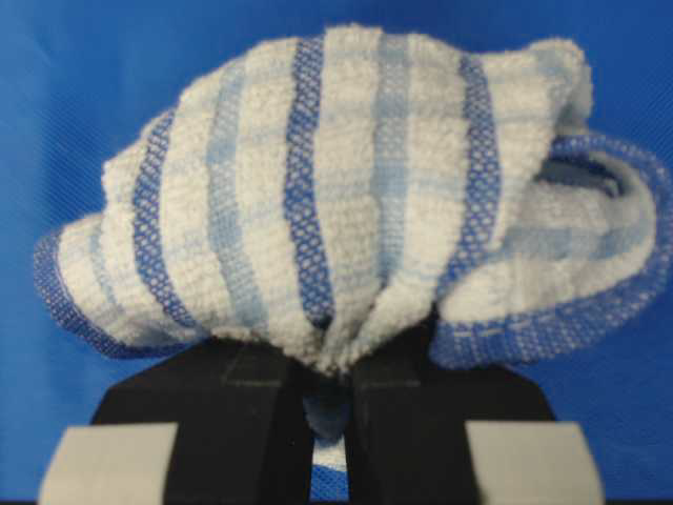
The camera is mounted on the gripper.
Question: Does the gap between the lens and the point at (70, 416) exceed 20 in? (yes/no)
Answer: no

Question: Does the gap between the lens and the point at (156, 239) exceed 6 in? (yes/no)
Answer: no

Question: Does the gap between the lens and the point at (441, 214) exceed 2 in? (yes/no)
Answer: yes

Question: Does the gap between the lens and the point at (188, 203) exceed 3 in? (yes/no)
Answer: yes

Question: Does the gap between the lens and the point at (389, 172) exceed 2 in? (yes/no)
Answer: yes

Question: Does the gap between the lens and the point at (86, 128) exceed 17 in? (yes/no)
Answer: no

